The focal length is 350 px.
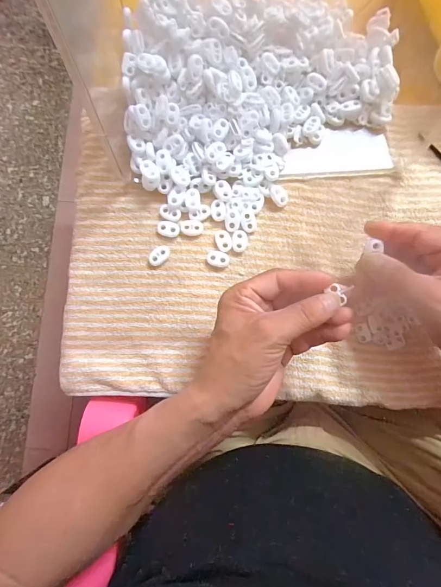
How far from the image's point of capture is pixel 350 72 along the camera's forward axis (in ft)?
1.142

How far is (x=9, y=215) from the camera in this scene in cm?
89.3

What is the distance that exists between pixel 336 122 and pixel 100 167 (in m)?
0.253

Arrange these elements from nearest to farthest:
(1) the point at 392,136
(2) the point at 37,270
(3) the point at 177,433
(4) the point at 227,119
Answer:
(3) the point at 177,433 → (4) the point at 227,119 → (1) the point at 392,136 → (2) the point at 37,270

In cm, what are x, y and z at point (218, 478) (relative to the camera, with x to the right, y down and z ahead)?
(-0.3, 19.4, 36.3)

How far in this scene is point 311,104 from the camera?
35.8 centimetres

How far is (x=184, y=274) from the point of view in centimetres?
34.9

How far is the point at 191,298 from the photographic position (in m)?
0.346

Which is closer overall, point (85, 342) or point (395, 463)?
point (85, 342)

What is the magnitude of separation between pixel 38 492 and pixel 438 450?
401mm

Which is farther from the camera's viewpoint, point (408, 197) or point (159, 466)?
point (408, 197)

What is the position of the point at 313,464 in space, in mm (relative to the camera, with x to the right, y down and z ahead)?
(103, 189, 380)

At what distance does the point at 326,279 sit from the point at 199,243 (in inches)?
5.57

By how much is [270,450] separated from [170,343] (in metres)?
0.168

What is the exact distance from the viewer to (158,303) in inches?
13.59

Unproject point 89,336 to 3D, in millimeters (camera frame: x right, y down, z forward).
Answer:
(-129, 42, 341)

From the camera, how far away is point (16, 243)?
2.903 ft

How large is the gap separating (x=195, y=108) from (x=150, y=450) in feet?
1.018

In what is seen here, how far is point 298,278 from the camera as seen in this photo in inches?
10.53

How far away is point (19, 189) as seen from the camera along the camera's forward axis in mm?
912

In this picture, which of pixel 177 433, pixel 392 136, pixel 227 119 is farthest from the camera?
pixel 392 136

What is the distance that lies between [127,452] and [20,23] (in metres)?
1.199

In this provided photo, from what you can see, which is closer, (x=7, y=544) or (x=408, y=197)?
(x=7, y=544)
